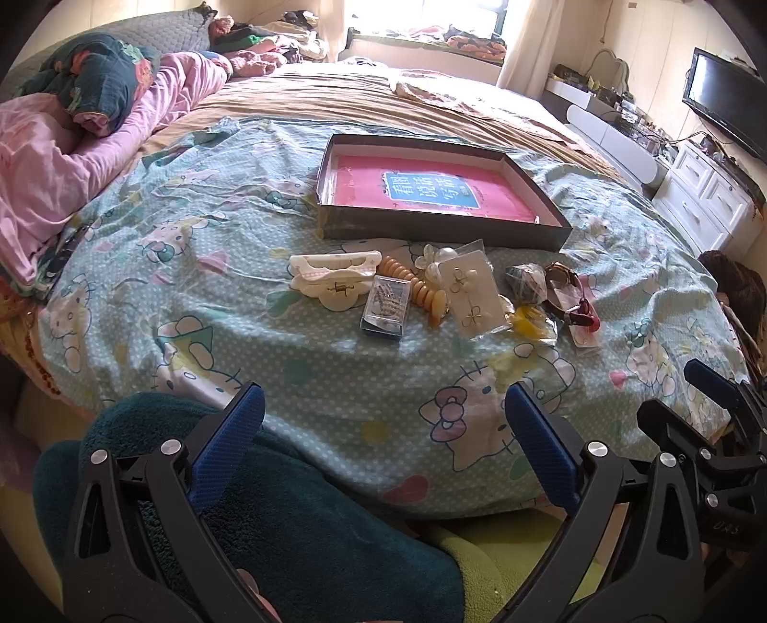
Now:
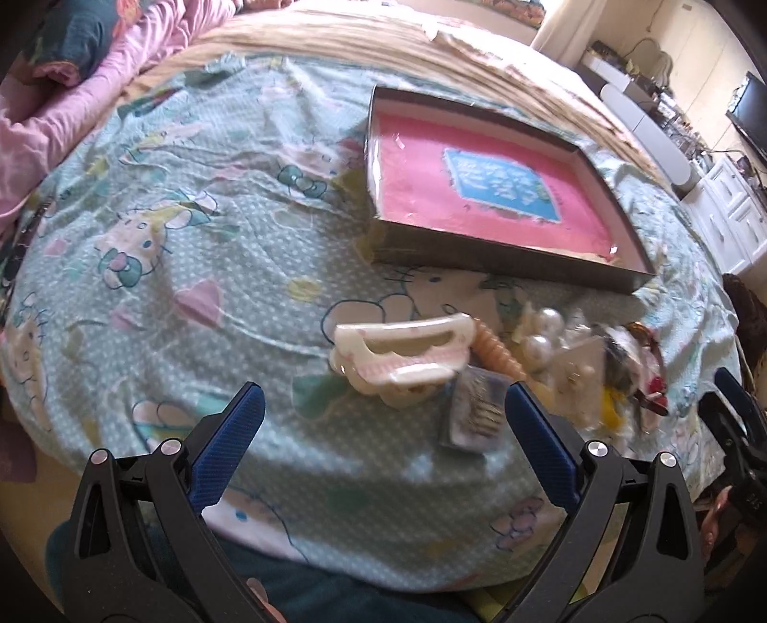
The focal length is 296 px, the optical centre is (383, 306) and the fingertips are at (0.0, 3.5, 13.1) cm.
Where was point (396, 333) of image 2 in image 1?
[326, 257]
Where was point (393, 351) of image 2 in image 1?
[325, 267]
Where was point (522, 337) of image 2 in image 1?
[425, 266]
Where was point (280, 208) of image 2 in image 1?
[266, 215]
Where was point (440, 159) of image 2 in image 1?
[379, 179]
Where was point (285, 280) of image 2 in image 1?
[267, 249]
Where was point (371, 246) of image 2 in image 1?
[322, 228]
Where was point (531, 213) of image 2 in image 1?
[451, 204]
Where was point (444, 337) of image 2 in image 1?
[359, 260]
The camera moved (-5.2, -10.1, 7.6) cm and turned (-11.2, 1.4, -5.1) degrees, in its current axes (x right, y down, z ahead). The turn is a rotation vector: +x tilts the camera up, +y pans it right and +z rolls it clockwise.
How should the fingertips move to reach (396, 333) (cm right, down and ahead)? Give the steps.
In image 1: (326, 257)
Lens distortion: small
With the camera's turn undone = (326, 257) rotated by (11.2, -1.4, 5.1) degrees = (323, 189)
Shift in y = 189 - 333 = -144 px
Pixels from centre = 189 - 306 = -117 px
Depth = (focal length * move down - pixels from centre * move ahead) / shift = (296 * (-10.1) - (-117) * 7.6) / (-144) = (-2989.6 - (-889.2)) / (-144) = -2100.4 / (-144) = 14.6 cm
Right of the camera = (x - centre x) * depth / focal length = (396 - 383) * 14.6 / 296 = 0.6 cm
Down from the camera = (y - centre y) * depth / focal length = (333 - 306) * 14.6 / 296 = 1.3 cm
Offset = (right, down, depth) - fingertips = (0.6, 1.3, 14.6) - (0.0, 3.5, 13.1) = (0.6, -2.2, 1.5) cm
Between the fingers? no
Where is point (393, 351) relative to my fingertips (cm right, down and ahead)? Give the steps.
In image 1: (325, 267)
Lens distortion: small
With the camera's turn undone = (325, 267) rotated by (11.2, -1.4, 5.1) degrees = (321, 200)
Shift in y = 200 - 351 = -151 px
Pixels from centre = 200 - 306 = -106 px
Depth = (focal length * move down - pixels from centre * move ahead) / shift = (296 * (-10.1) - (-106) * 7.6) / (-151) = (-2989.6 - (-805.6)) / (-151) = -2184 / (-151) = 14.5 cm
Right of the camera = (x - centre x) * depth / focal length = (393 - 383) * 14.5 / 296 = 0.5 cm
Down from the camera = (y - centre y) * depth / focal length = (351 - 306) * 14.5 / 296 = 2.2 cm
Offset = (right, down, depth) - fingertips = (0.5, 2.2, 14.5) - (0.0, 3.5, 13.1) = (0.5, -1.3, 1.4) cm
Between the fingers? no
